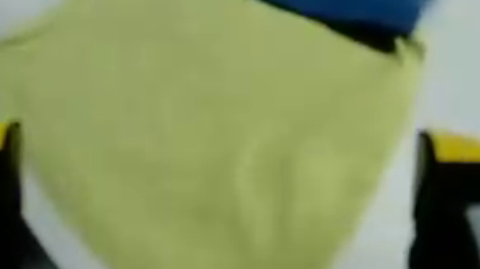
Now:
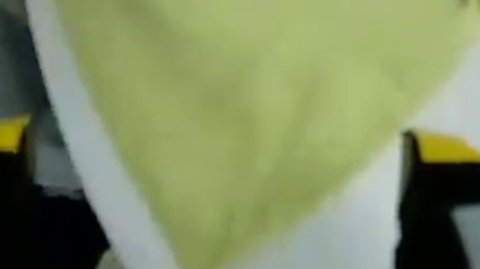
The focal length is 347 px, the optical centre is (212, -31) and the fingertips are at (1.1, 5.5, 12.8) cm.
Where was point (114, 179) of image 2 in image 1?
out of view
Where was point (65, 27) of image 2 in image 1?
[39, 184]
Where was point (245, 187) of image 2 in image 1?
out of view
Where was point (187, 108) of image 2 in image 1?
[176, 229]
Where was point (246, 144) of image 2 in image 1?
[241, 242]
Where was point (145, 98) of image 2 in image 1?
[135, 231]
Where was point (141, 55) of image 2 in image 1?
[118, 194]
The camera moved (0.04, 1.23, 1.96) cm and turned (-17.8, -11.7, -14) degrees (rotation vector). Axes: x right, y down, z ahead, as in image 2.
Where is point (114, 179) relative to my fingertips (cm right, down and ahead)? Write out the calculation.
Match in image 1: out of view, so can't triangulate
Estimated depth ≈ 15.1 cm
Right of the camera ≈ -5.1 cm
Down from the camera ≈ 10.9 cm
Offset = (right, down, depth) - fingertips = (-5.1, 10.9, 15.1) - (1.1, 5.5, 12.8) = (-6.2, 5.4, 2.3) cm
Between the fingers? no
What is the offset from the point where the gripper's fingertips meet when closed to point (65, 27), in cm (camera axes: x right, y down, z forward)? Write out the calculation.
Match in image 1: (39, 184)
Lens distortion: too large to triangulate
Estimated depth ≈ 22.3 cm
Right of the camera ≈ -10.2 cm
Down from the camera ≈ 4.0 cm
Offset = (right, down, depth) - fingertips = (-10.2, 4.0, 22.3) - (1.1, 5.5, 12.8) = (-11.3, -1.5, 9.5) cm
Between the fingers? no
